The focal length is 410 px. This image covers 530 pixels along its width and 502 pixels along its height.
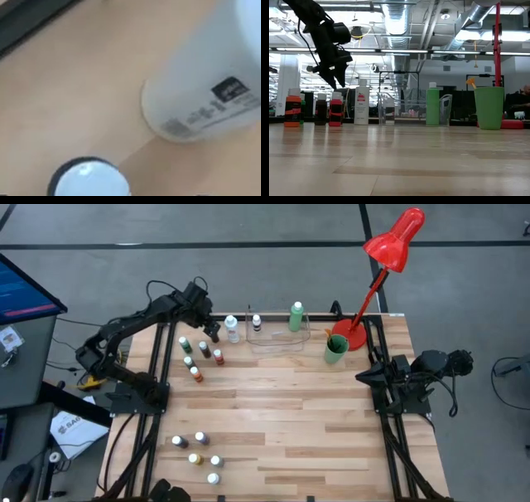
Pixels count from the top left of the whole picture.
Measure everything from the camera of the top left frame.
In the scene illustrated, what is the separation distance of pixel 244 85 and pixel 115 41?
13.1 centimetres

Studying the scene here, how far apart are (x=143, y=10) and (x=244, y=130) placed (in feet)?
0.319

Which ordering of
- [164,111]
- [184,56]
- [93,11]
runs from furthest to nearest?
[93,11]
[164,111]
[184,56]

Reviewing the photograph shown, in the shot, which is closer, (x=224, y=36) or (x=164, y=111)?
(x=224, y=36)

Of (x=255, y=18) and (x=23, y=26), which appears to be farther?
(x=23, y=26)

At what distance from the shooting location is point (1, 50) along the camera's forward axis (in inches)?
9.28

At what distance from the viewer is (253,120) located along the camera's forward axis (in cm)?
17.2

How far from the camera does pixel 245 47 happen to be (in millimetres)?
124

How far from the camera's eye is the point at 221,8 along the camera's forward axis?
13.8cm

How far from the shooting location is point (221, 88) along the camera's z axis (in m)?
0.151

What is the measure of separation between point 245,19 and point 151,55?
13.9 cm

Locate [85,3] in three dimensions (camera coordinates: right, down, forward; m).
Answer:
(-0.029, -0.059, 0.260)

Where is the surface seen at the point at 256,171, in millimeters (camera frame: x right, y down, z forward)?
(76, 45, 254)

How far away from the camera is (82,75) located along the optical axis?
25.0cm

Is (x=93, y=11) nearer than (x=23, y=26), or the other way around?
(x=23, y=26)

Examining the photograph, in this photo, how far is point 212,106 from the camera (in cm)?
16.8

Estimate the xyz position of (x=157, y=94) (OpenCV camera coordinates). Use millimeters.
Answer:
(14, -2, 219)

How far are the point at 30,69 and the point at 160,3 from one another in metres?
0.092

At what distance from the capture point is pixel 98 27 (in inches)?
10.15

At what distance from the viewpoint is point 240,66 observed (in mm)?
133

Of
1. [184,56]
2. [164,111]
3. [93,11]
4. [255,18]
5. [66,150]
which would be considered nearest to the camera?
[255,18]

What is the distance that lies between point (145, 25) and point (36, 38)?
6.8cm

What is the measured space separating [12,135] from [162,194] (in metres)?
0.097
